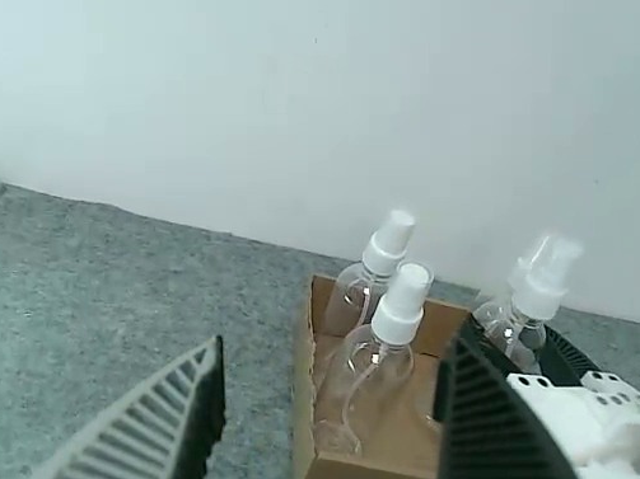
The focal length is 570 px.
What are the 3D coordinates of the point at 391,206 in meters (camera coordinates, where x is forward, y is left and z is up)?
(0.523, -0.064, 0.030)

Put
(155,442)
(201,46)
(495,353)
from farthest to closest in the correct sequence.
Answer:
(201,46) > (495,353) > (155,442)

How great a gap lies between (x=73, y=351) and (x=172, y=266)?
0.120m

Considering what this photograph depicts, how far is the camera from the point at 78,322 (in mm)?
386

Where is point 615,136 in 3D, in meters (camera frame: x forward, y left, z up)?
(0.495, -0.243, 0.085)

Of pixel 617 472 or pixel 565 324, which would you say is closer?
pixel 617 472

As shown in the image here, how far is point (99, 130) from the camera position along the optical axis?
0.470 m

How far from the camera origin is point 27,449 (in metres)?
0.303

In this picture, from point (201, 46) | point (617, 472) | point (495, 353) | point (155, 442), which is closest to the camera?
point (155, 442)

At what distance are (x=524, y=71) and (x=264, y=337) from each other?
28.8 centimetres

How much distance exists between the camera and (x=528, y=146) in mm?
497

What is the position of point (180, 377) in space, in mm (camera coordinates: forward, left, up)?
(108, 27, -27)

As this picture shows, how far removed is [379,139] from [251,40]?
131 mm

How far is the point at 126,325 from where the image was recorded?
39.7cm

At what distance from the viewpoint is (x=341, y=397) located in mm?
331

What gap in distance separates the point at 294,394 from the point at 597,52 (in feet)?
1.125

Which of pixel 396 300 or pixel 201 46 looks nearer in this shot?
pixel 396 300

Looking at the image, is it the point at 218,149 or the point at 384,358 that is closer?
the point at 384,358

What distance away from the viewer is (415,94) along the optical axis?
468mm

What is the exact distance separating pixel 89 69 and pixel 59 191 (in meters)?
0.115

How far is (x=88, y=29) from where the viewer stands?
42.9 centimetres

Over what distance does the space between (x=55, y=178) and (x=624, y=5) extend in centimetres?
46.9

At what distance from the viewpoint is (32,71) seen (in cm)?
44.3
